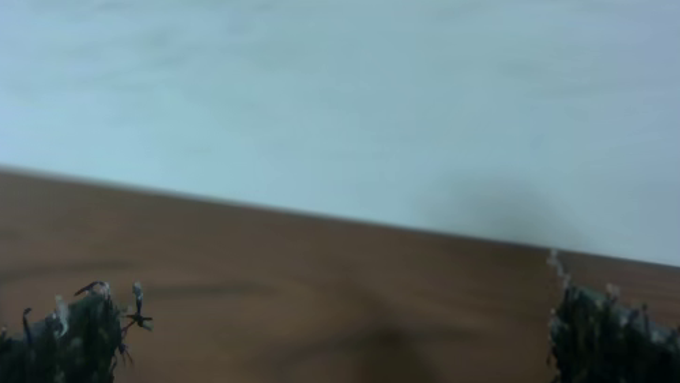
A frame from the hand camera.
The point at (115, 96) lies at roughly 26.6 centimetres from the camera.
In the depth comparison of the point at (244, 44) and the point at (344, 278), the closer one is the point at (244, 44).
The point at (367, 83) and the point at (115, 96) sit about 16.1 centimetres from each other.
The depth of the point at (571, 375) is 8.7 centimetres.
Subtracting the depth of the point at (634, 341) from that of the point at (367, 83) gives 14.1 centimetres.
